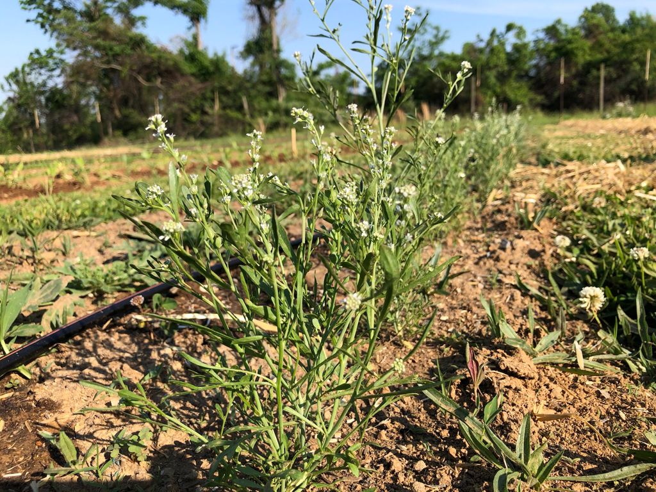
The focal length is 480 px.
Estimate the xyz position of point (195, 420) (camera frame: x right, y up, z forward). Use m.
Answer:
(-0.49, -0.64, 1.76)

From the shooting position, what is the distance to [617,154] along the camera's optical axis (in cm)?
516

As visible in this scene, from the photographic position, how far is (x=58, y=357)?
2.16m

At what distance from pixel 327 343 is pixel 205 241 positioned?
1.12 meters

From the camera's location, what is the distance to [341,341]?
4.42ft

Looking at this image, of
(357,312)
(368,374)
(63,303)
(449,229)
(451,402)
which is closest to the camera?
(357,312)

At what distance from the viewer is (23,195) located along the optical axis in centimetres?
557

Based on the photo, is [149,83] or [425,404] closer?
[425,404]

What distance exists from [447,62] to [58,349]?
2649 cm

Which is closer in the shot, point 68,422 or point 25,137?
point 68,422

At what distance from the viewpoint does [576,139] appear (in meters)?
7.76

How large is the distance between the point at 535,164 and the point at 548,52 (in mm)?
25540

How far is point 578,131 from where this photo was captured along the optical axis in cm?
1022

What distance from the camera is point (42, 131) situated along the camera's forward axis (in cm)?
2305

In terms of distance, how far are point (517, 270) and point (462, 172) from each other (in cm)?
92

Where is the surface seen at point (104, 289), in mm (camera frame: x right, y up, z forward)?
(-1282, -248, 2740)

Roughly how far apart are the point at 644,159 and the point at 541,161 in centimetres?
100

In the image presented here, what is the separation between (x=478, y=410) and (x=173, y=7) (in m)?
29.5

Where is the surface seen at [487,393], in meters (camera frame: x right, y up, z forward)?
(0.59, -0.55, 1.77)

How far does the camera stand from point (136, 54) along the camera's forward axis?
23.5 meters

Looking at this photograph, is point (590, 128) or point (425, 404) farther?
point (590, 128)

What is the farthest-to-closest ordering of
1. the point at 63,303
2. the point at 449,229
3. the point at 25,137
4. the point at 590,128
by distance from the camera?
1. the point at 25,137
2. the point at 590,128
3. the point at 449,229
4. the point at 63,303

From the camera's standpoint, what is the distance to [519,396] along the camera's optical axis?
1708mm
